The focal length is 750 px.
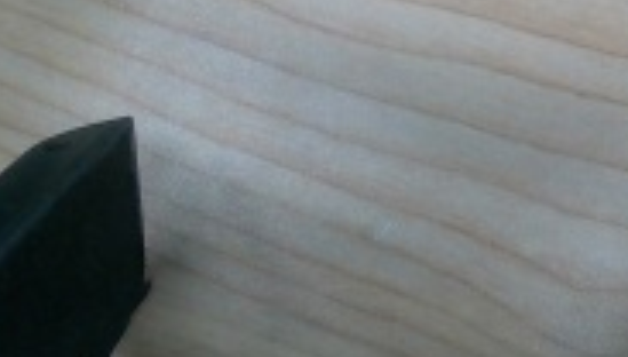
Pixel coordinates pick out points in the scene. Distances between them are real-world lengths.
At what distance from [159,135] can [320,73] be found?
0.085 feet

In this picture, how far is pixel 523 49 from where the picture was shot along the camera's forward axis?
0.114m

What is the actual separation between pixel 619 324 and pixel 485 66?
0.139 ft

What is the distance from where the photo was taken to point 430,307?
99mm

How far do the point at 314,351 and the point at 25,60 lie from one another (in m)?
0.065

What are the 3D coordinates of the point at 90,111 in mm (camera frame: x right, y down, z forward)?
(-34, -10, 115)

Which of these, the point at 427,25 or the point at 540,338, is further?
the point at 427,25

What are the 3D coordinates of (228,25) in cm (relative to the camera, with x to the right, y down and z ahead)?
(-1.3, -2.5, 12.0)

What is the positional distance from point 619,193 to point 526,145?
0.015 metres

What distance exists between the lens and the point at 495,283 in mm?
100

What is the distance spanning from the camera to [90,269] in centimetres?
7.9

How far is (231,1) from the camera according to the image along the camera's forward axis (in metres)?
0.121

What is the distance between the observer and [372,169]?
10.8 centimetres

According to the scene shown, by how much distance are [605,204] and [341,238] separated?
0.037 m

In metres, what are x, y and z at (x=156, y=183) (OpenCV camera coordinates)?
(-0.022, 0.001, 0.110)

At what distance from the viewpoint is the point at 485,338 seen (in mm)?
97

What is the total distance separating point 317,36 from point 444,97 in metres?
0.023

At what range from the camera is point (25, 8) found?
0.124 metres

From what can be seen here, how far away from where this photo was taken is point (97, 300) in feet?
0.266

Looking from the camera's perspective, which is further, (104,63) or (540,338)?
(104,63)
